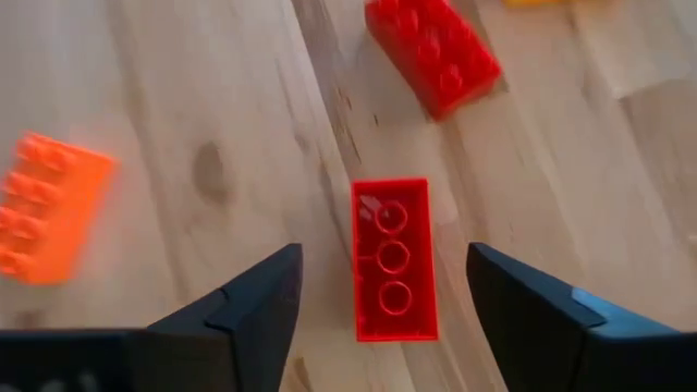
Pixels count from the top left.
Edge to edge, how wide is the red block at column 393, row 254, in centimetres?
About 3.1 centimetres.
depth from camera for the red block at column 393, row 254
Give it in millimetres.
About 143 millimetres.
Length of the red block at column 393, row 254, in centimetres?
It's about 6.3 centimetres long.
